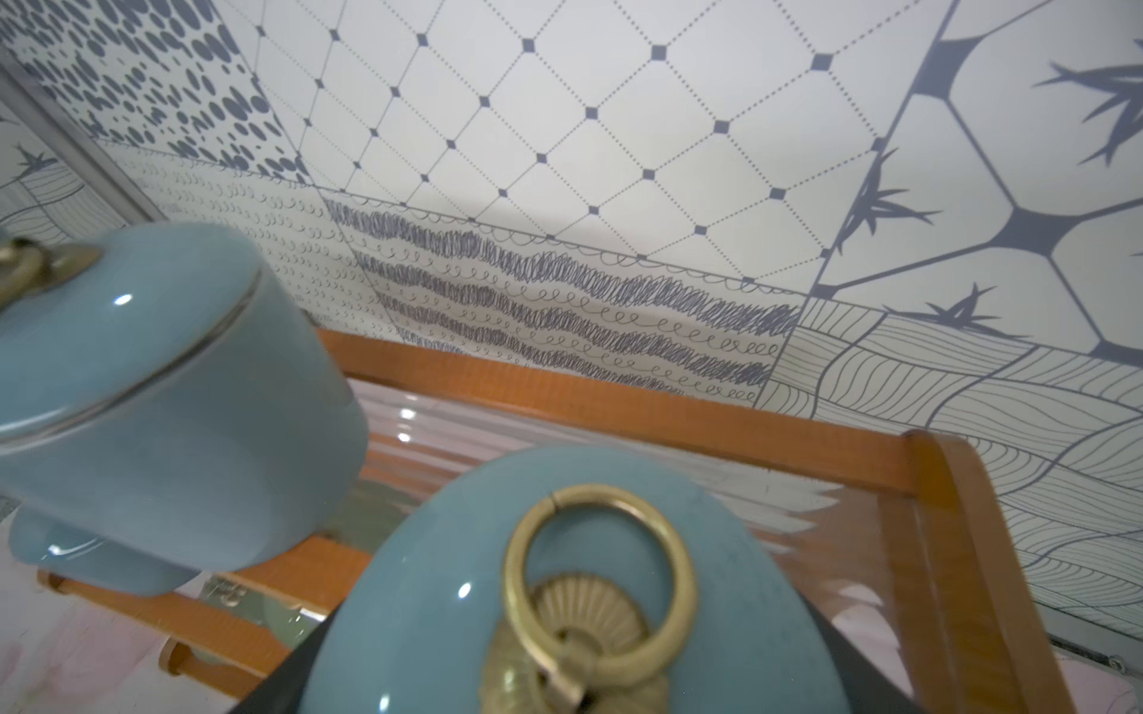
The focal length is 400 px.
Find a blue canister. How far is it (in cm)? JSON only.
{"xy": [184, 432], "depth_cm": 10.1}
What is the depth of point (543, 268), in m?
0.316
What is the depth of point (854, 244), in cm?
20.9
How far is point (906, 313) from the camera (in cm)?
22.4
